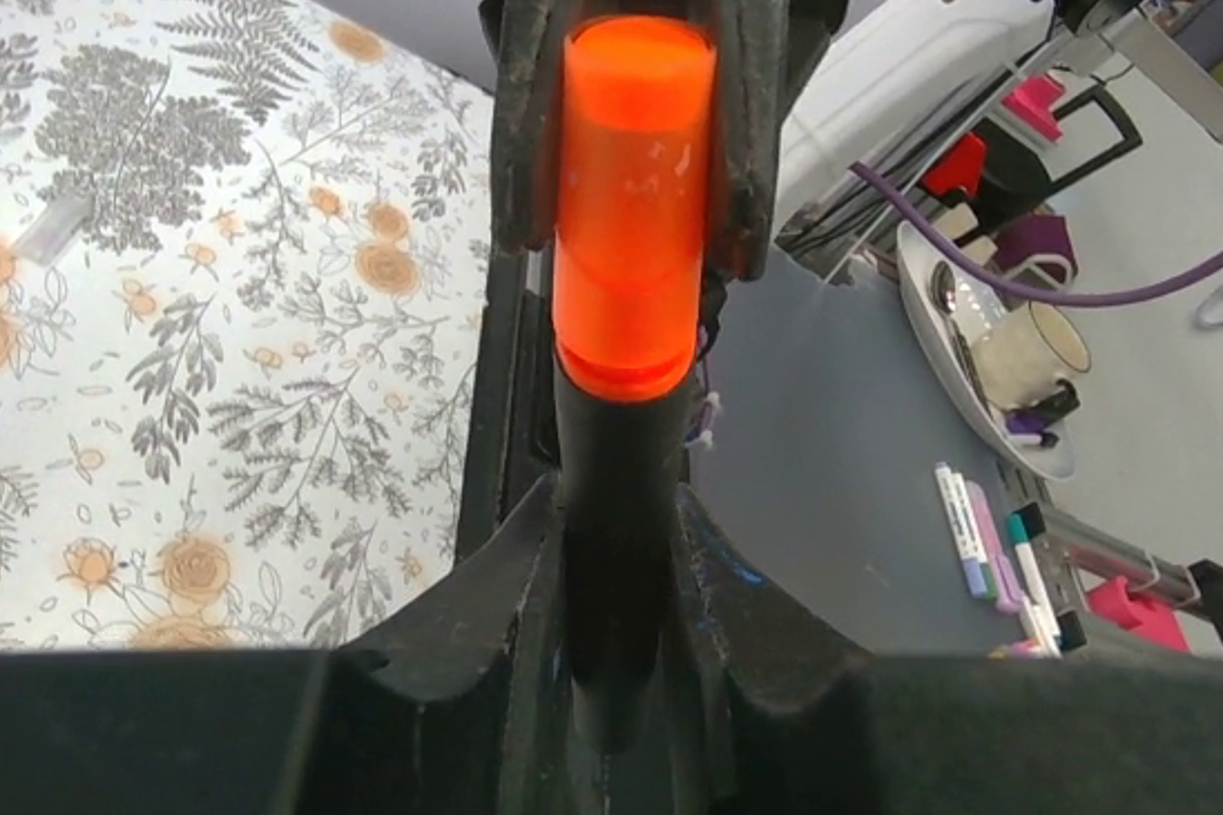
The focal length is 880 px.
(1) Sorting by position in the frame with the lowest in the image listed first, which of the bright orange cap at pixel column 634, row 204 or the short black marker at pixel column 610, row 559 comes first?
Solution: the short black marker
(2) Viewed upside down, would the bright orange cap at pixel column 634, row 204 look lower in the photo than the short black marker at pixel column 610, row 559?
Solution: yes
